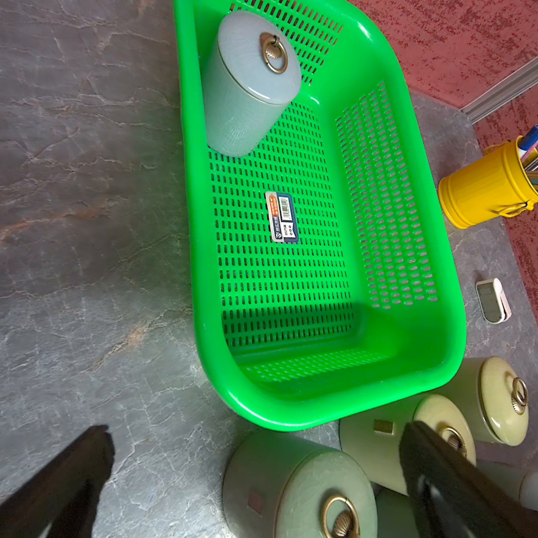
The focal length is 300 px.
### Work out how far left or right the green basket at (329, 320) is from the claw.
My estimate is 81 mm to the right.

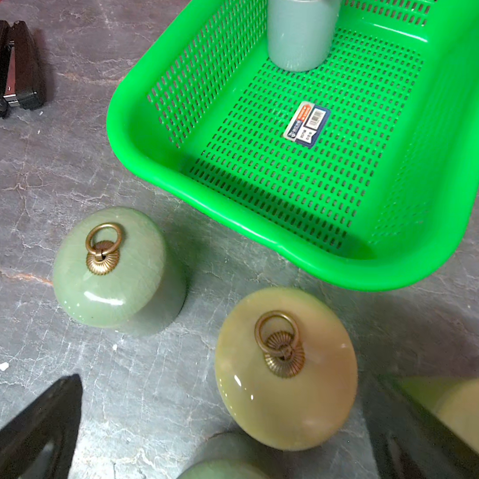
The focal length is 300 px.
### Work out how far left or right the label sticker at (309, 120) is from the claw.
My estimate is 100 mm to the right.

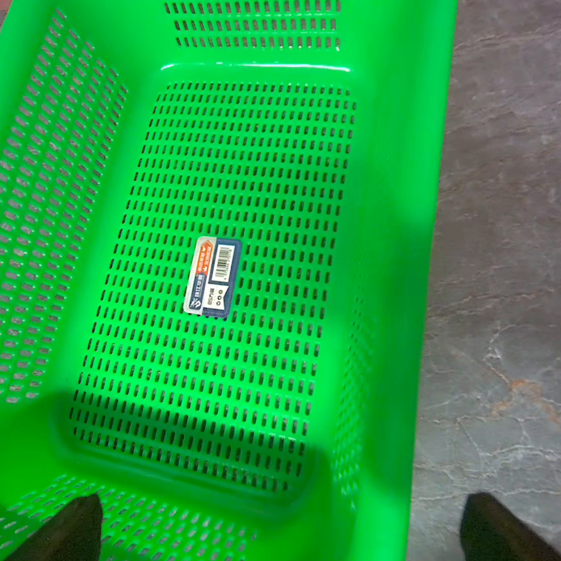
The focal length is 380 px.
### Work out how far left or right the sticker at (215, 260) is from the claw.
My estimate is 45 mm to the left.

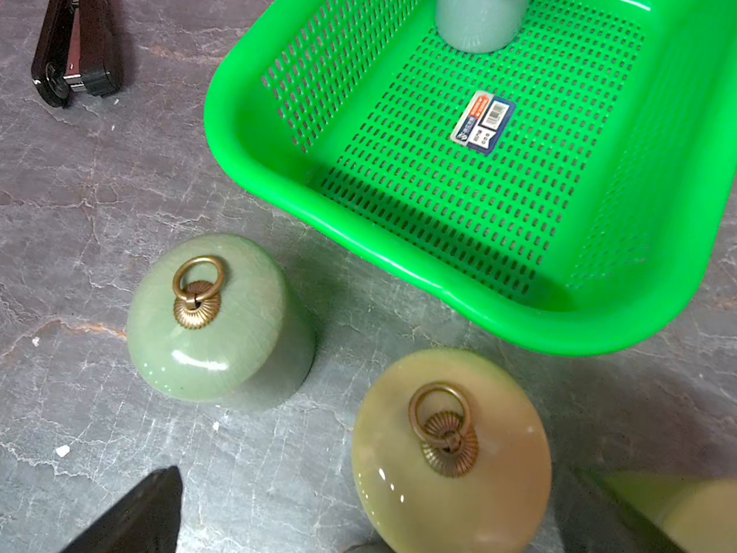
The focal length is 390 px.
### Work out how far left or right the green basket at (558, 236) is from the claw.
My estimate is 136 mm to the right.

